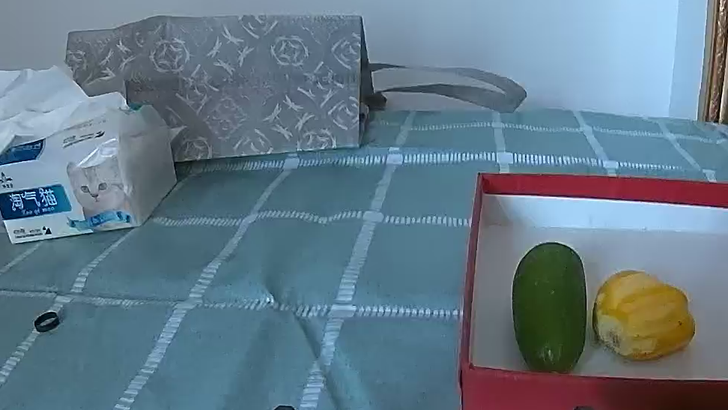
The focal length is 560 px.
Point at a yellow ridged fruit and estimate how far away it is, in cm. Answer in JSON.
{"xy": [642, 315], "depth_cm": 23.5}
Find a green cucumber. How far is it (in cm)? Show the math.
Position in the image: (548, 306)
Edges: (511, 307), (586, 307)
Size in the image = 586 - 511 = 75 px
Real size ~ 3.2 cm
Depth = focal length * real size / size in the image = 560 * 3.2 / 75 = 23.9 cm
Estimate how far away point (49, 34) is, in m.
0.681
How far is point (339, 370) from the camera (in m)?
0.240
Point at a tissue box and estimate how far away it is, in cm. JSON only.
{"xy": [82, 177], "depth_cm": 33.5}
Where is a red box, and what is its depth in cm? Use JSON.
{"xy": [704, 394], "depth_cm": 18.4}
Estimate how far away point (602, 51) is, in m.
0.707
